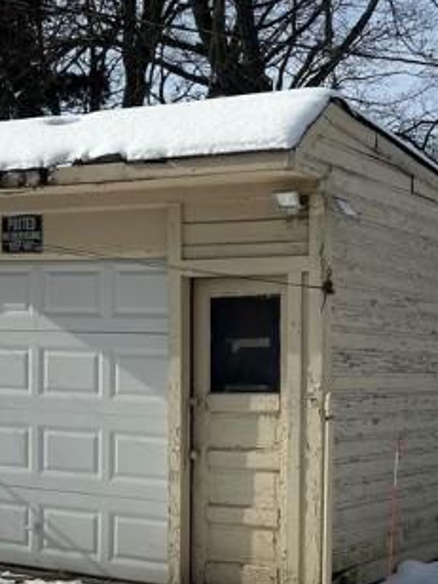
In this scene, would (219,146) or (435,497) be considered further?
(435,497)

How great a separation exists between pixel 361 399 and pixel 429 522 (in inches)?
59.1

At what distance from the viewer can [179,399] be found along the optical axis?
629 centimetres

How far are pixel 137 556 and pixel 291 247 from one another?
2293mm

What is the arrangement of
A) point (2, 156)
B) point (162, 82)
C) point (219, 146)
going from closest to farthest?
1. point (219, 146)
2. point (2, 156)
3. point (162, 82)

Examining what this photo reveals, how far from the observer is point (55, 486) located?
6972mm

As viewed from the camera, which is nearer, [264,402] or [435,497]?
[264,402]

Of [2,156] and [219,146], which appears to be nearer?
[219,146]

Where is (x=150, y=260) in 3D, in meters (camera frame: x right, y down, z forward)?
(-0.43, -0.19, 6.62)

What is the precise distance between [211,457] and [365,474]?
97cm

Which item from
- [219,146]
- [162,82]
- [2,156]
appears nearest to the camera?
[219,146]

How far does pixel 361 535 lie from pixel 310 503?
22.8 inches

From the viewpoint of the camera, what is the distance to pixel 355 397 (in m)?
6.10

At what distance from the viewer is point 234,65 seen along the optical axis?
1631 cm

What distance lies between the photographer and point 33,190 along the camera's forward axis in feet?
21.5

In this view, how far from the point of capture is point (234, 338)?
6.29 meters

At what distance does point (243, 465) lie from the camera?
6.15 m

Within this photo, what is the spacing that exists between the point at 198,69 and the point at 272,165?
12145 mm

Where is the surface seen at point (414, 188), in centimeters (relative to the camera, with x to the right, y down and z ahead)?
(137, -72, 696)

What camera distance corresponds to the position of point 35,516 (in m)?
7.07

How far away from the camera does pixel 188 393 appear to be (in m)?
6.34

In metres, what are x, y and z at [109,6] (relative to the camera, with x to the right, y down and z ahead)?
(-1.74, -4.62, 17.16)

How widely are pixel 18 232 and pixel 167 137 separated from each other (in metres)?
1.64
